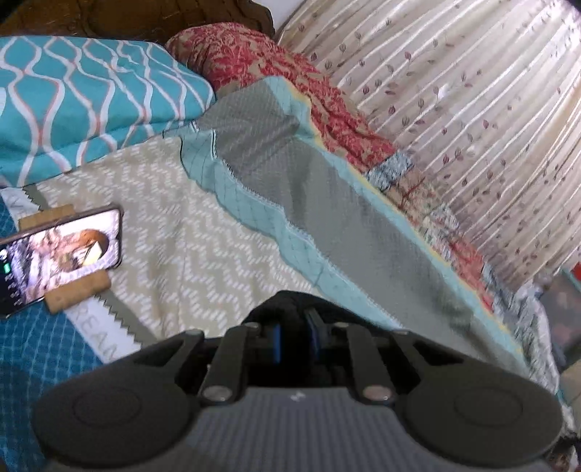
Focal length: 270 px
Q: How much larger is the depth of the curtain at pixel (454, 109) than that of the red floral quilt at pixel (261, 65)?
A: ~15.0 inches.
Q: If I drew a straight line from the chevron bedspread at pixel (189, 236) to the red floral quilt at pixel (261, 65), how long would it be?
A: ~21.2 inches.
Q: From where this photo was taken, how far away is the teal pillow at pixel (91, 91)?
A: ~9.8 inches.
